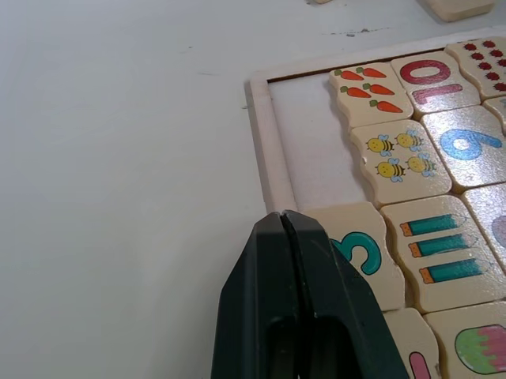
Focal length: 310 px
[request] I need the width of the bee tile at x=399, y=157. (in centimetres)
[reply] 3.0 centimetres
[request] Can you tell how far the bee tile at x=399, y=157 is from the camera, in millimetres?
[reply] 118 millimetres
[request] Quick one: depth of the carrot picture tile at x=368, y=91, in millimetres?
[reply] 138 millimetres
